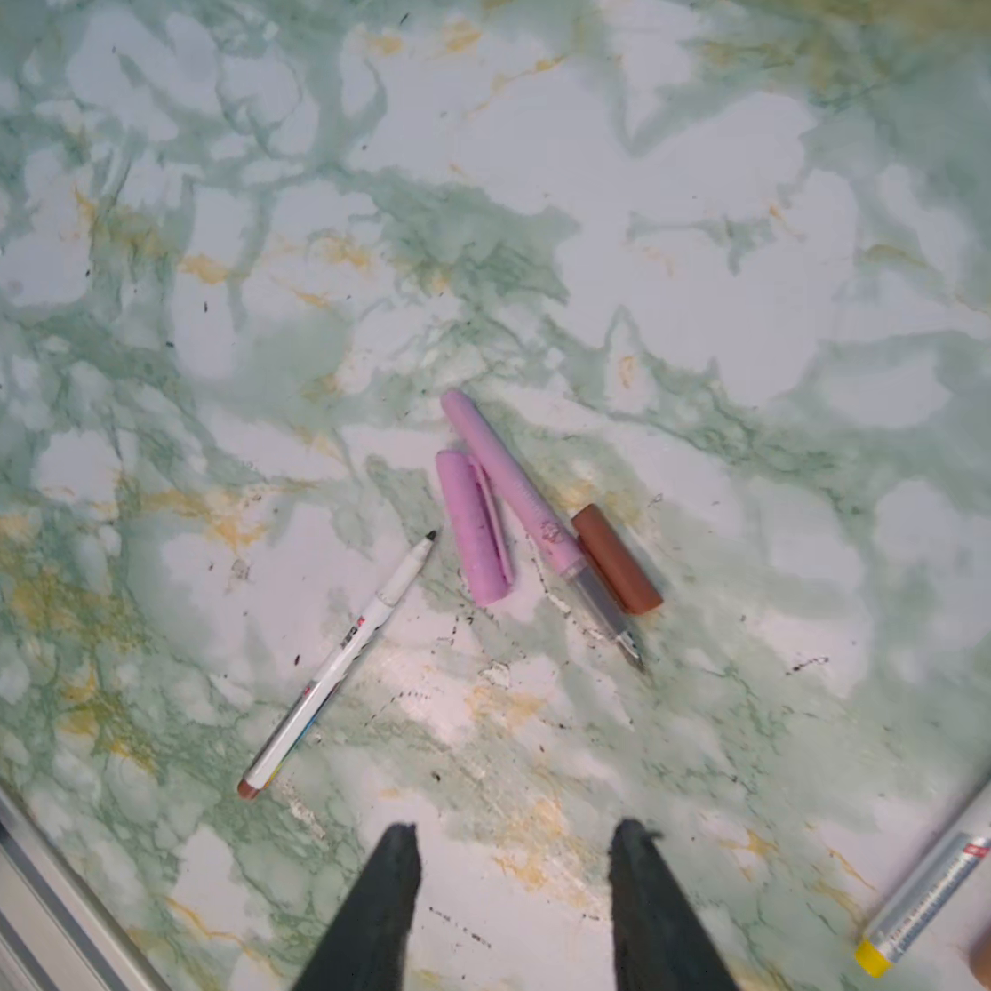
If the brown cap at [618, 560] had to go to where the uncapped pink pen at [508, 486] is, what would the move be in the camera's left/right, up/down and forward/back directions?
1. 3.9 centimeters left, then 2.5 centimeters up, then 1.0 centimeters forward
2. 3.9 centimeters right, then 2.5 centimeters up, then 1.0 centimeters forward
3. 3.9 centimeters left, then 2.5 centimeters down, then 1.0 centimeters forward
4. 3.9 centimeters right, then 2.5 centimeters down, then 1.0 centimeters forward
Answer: 1. 3.9 centimeters left, then 2.5 centimeters up, then 1.0 centimeters forward
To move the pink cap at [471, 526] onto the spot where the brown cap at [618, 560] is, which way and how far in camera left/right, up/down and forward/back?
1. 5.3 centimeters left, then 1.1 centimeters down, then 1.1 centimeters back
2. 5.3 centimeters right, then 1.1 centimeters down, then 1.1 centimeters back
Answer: 2. 5.3 centimeters right, then 1.1 centimeters down, then 1.1 centimeters back
